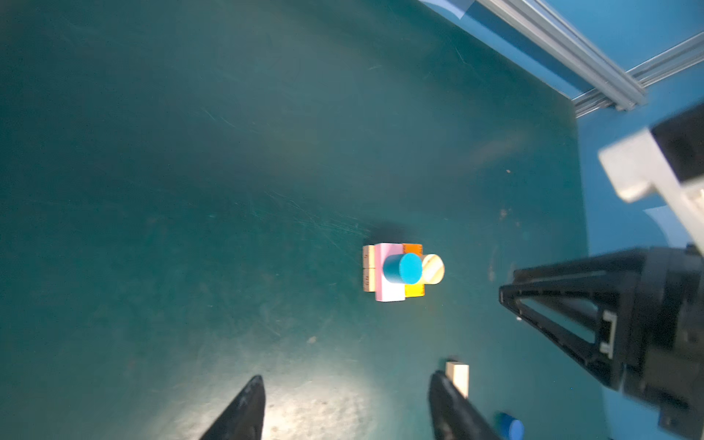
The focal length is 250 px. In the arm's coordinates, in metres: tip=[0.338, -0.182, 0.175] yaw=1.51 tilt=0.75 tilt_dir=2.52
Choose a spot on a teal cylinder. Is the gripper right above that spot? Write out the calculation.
Teal cylinder: pixel (402, 266)
Where the gripper would land: (270, 318)
Error right in the picture: about 0.115 m
Error up in the picture: about 0.045 m
Picture right, in the arm's axes = (cos(yaw), sin(yaw)) = (cos(1.51), sin(1.51)) = (0.061, 0.998)
Picture up, in the arm's axes = (-sin(yaw), cos(yaw)) = (-0.998, 0.061)
Move = error right * picture right + error up * picture up = 0.115 * (0.061, 0.998) + 0.045 * (-0.998, 0.061) = (-0.038, 0.118) m
Goal = tip + move = (0.338, -0.182) + (-0.038, 0.118) = (0.300, -0.064) m
Length of the move = sqrt((-0.038)^2 + 0.118^2) = 0.124 m
Lined up (within 0.02 m)? 0.124 >= 0.02, so no
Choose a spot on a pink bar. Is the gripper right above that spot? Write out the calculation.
Pink bar: pixel (389, 290)
Where the gripper would land: (270, 318)
Error right in the picture: about 0.120 m
Error up in the picture: about 0.022 m
Picture right, in the arm's axes = (cos(yaw), sin(yaw)) = (cos(1.51), sin(1.51)) = (0.061, 0.998)
Picture up, in the arm's axes = (-sin(yaw), cos(yaw)) = (-0.998, 0.061)
Move = error right * picture right + error up * picture up = 0.120 * (0.061, 0.998) + 0.022 * (-0.998, 0.061) = (-0.015, 0.121) m
Goal = tip + move = (0.338, -0.182) + (-0.015, 0.121) = (0.323, -0.061) m
Length of the move = sqrt((-0.015)^2 + 0.121^2) = 0.122 m
Lined up (within 0.02 m)? 0.122 >= 0.02, so no
